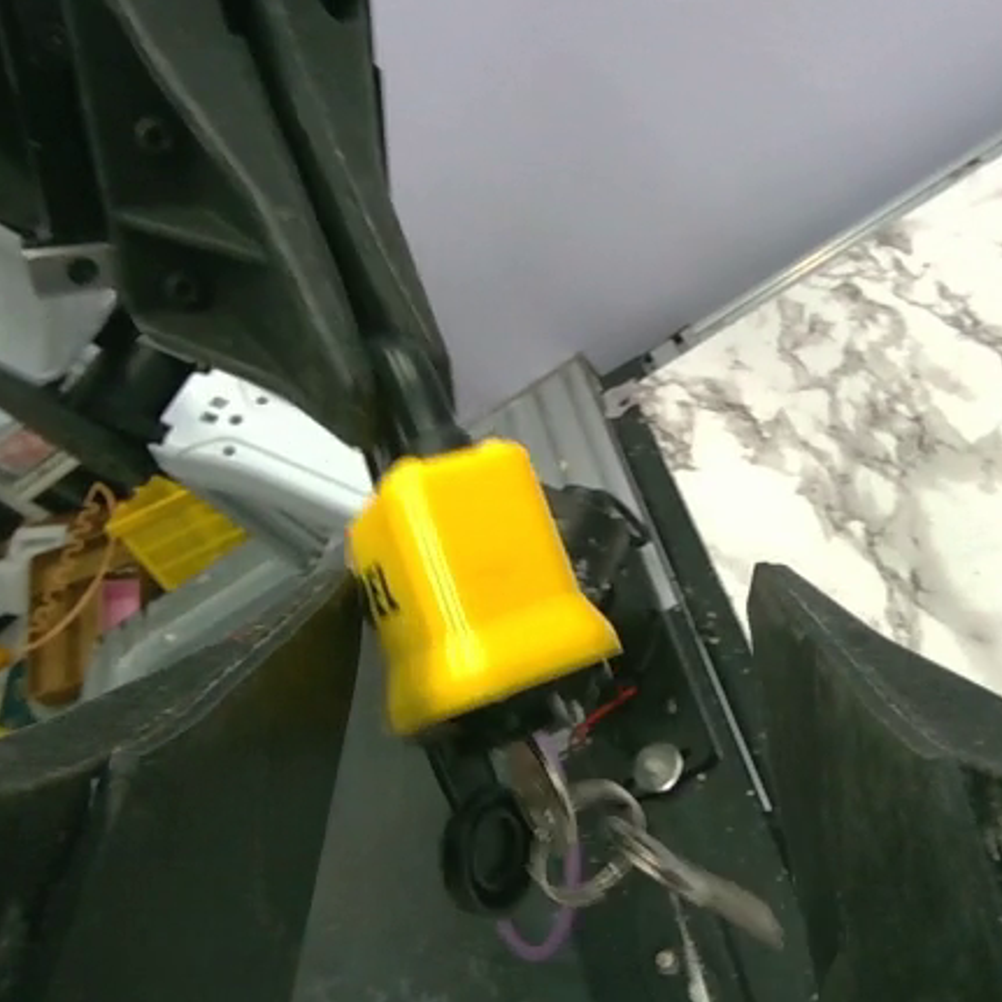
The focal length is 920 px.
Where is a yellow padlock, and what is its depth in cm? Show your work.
Position in the image: (459, 561)
Edges: (417, 458), (509, 694)
Apparent size = √((509 - 417)² + (694 - 458)²) = 253 px
Actual size ≈ 3.4 cm
Depth = focal length × actual size / apparent size = 920 × 3.4 / 253 = 12.4 cm
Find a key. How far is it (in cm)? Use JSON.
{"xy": [707, 891], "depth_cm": 45.9}
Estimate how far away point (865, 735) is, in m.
0.086
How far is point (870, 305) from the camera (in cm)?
65.3
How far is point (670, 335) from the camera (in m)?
0.792
